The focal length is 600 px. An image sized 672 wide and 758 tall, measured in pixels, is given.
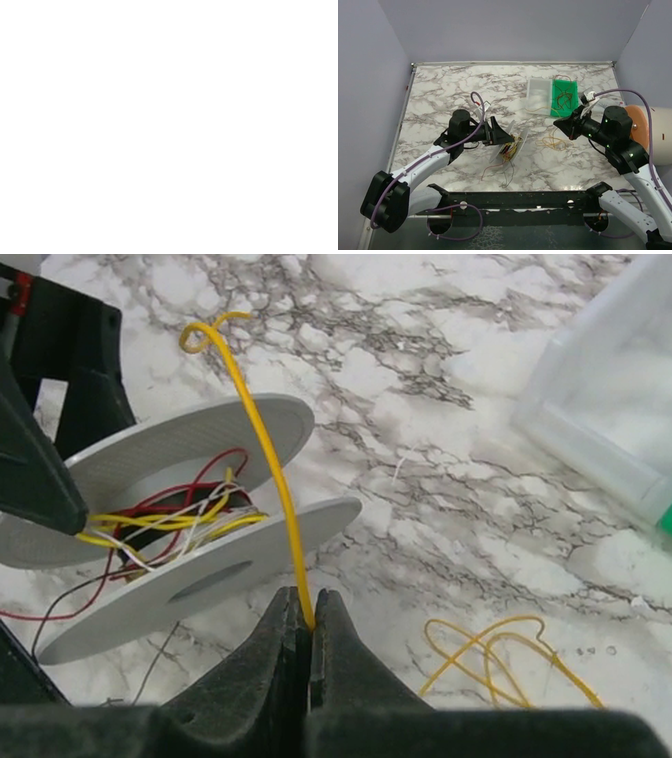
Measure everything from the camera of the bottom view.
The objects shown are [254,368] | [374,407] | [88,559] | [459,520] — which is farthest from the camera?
[254,368]

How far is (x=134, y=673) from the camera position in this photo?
17.86 inches

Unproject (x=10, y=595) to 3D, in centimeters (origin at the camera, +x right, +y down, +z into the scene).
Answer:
(-28.4, 7.8, 51.5)

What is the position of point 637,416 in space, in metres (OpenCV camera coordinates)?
(0.220, -0.065, 0.436)

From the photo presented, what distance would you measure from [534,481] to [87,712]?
43.4 cm

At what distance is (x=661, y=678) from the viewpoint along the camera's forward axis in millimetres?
361

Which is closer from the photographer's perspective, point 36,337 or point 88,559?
point 36,337

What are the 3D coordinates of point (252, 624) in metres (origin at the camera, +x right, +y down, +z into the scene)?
(-0.063, 0.090, 0.446)

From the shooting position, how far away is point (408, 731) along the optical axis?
0.106 feet

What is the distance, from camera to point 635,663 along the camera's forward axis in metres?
0.37

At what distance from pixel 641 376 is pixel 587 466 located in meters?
0.11

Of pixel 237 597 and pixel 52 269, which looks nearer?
pixel 237 597

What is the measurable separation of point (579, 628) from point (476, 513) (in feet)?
0.35

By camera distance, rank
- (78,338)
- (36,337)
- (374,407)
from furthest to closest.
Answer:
1. (374,407)
2. (78,338)
3. (36,337)

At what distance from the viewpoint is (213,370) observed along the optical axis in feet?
1.85

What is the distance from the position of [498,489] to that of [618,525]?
0.09 m

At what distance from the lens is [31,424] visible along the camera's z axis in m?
0.25

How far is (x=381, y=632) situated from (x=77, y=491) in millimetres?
235

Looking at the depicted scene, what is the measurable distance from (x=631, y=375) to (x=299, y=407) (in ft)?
0.89

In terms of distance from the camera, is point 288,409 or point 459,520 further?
point 459,520

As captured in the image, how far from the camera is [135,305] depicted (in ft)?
2.07

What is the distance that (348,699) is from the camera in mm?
78

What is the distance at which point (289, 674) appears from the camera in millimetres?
91
